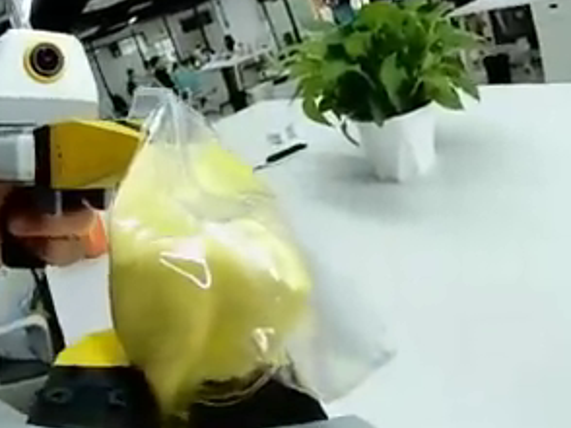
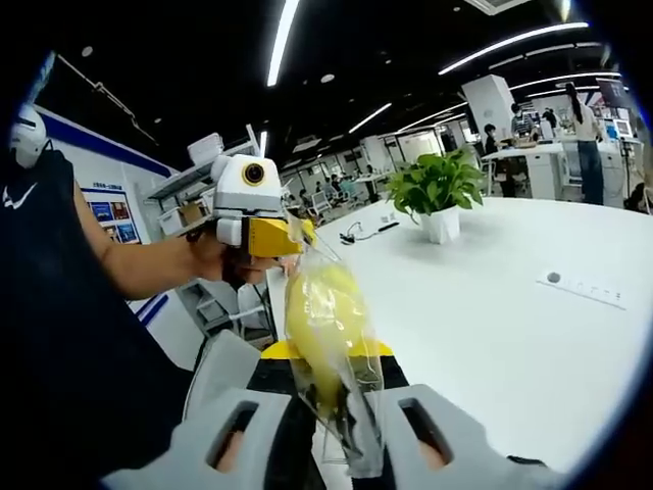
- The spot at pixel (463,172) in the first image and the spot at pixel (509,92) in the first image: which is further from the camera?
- The spot at pixel (509,92) in the first image, it's more distant.
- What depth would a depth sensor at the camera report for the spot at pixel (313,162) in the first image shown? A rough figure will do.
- I'd estimate 981 millimetres.
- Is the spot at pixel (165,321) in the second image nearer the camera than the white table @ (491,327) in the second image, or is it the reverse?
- It looks like the white table @ (491,327) in the second image is nearer.
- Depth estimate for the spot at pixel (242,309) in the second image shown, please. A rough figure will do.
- It's 1229 millimetres away.
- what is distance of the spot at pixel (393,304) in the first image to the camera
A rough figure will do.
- About 478 millimetres from the camera.
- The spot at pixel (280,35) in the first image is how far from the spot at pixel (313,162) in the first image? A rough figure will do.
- Around 5146 millimetres, point to point.
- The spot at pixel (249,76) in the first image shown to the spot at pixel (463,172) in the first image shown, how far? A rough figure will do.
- Best guess: 5213 millimetres.
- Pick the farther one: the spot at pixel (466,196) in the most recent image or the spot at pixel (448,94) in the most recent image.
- The farther one is the spot at pixel (448,94) in the most recent image.
